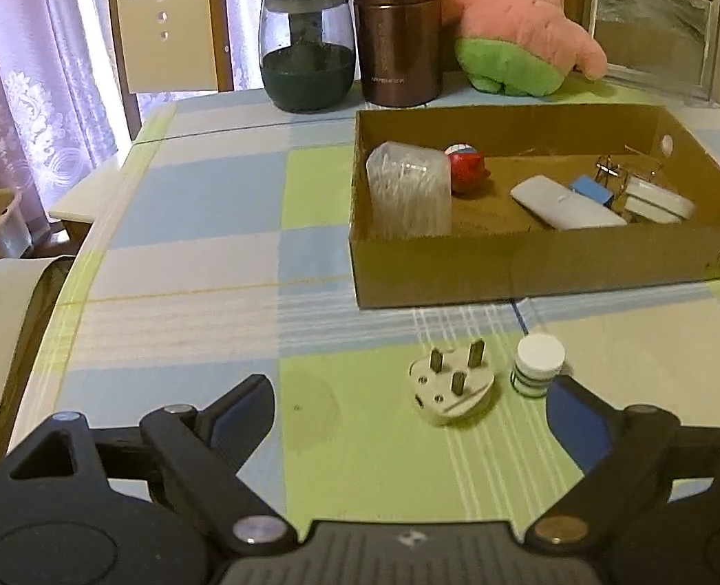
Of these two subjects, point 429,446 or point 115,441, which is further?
point 429,446

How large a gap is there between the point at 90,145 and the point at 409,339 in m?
1.60

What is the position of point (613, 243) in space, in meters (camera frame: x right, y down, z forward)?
(0.177, -0.033, 0.329)

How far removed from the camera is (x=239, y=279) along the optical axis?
1.347ft

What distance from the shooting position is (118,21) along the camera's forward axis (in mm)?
1140

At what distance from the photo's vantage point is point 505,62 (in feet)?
1.88

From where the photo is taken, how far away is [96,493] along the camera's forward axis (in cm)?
6.6

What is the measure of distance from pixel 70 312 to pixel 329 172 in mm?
288

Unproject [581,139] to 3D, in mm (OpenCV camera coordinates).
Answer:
(233, -162, 494)

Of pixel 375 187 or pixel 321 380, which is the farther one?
pixel 375 187

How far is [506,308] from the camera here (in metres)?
0.37

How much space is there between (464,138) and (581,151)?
132 mm

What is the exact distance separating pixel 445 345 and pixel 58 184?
1754 mm

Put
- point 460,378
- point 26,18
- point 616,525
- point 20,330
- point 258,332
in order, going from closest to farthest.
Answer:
point 616,525 < point 460,378 < point 258,332 < point 20,330 < point 26,18

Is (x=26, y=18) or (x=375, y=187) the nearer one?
(x=375, y=187)

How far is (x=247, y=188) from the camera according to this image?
1.651ft

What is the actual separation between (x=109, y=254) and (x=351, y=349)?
0.26 metres

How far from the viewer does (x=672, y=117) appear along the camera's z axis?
44.1 cm

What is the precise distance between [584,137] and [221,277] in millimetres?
391

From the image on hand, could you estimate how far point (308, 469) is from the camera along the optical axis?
0.948ft

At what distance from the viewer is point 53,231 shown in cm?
170.6

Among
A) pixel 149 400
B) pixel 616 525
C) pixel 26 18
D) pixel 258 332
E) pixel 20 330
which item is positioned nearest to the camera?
pixel 616 525

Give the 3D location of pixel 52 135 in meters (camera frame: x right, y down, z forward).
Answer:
(-1.072, -0.512, 1.484)
